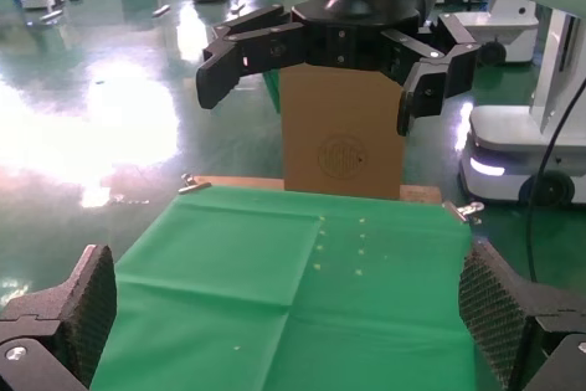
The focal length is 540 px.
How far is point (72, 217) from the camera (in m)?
2.08
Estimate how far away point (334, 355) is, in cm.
68.7
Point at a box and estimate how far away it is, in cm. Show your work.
Location: (344, 144)
Opposite edges: (282, 126), (399, 135)
Apparent size = sqrt((399 - 282)**2 + (135 - 126)**2) = 117 px
Real size ~ 30.9 cm
Depth = focal length * real size / apparent size = 540 * 30.9 / 117 = 142.6 cm
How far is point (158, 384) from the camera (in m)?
0.64
